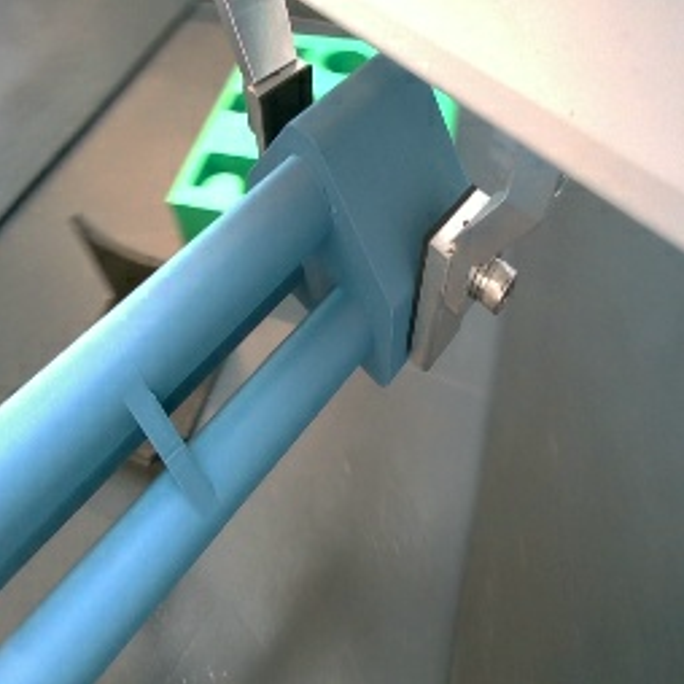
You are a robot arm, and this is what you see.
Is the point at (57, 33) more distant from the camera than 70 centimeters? No.
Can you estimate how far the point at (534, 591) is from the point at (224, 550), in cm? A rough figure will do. 19 centimeters.
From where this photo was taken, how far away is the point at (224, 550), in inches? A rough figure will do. 11 inches.
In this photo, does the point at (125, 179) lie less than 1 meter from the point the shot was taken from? Yes.
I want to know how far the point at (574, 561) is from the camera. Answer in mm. 211 millimeters.
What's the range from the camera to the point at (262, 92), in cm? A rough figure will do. 14 centimeters.
